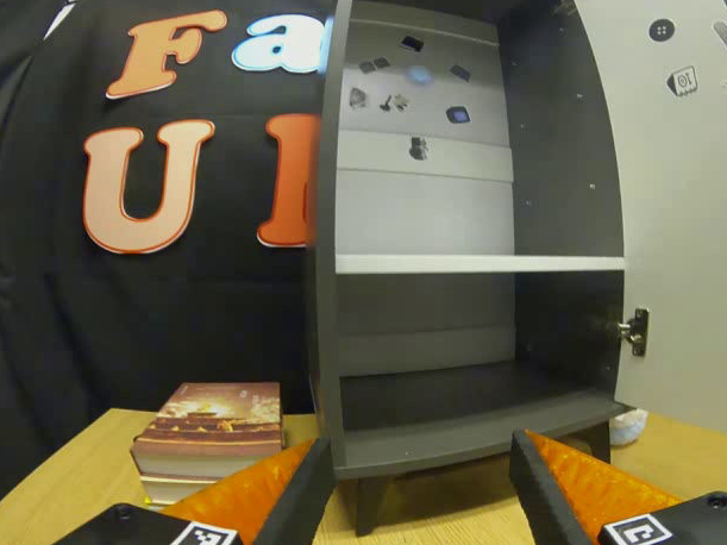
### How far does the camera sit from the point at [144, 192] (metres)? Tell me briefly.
Somewhere near 0.736 m.

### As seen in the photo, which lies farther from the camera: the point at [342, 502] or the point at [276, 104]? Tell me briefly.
I'd go with the point at [276, 104].

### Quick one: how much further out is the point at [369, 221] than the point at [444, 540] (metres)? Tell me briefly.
0.300 m more distance.

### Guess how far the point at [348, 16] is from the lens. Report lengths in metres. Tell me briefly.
The camera is 0.323 m from the point at [348, 16].

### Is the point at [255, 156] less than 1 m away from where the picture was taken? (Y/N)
Y

